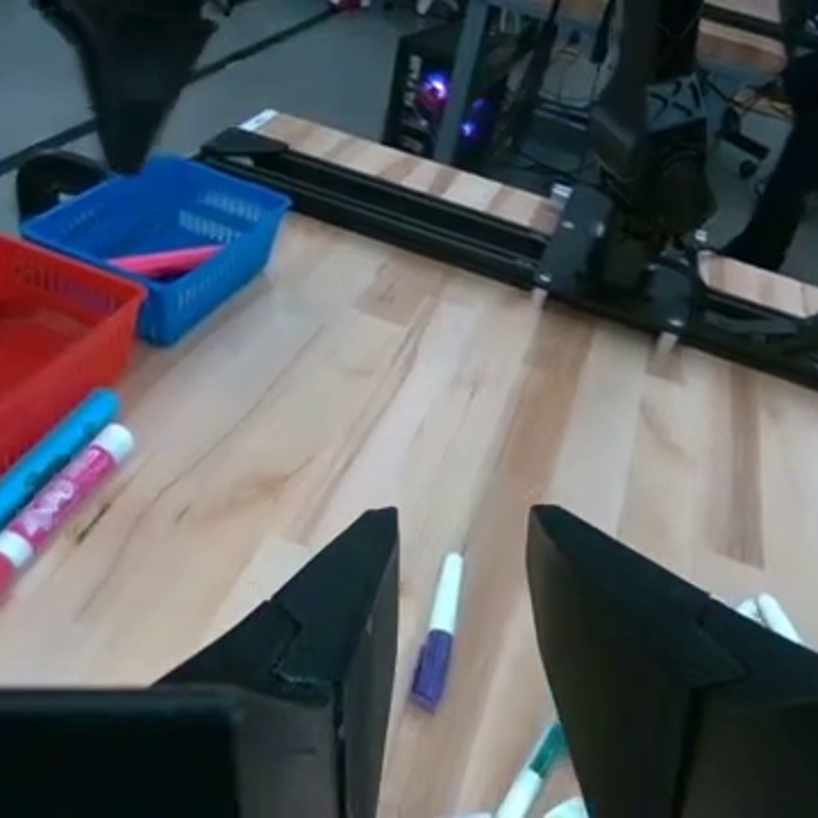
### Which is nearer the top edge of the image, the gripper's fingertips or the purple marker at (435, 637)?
the gripper's fingertips

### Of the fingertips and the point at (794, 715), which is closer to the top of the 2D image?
the fingertips

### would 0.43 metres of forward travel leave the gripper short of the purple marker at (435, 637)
no

